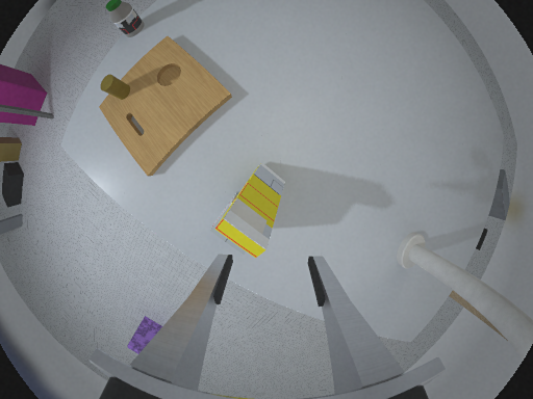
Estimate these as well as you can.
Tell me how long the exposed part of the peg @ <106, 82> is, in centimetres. 5.5 cm
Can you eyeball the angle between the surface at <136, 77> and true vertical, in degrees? 90°
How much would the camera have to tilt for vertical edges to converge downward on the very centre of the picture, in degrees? 11°
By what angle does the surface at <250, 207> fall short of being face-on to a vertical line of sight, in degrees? 64°
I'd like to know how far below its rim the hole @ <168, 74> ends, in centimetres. 1.2 cm
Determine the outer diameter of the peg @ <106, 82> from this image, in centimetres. 2.9 cm
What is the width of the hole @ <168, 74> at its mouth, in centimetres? 4.5 cm
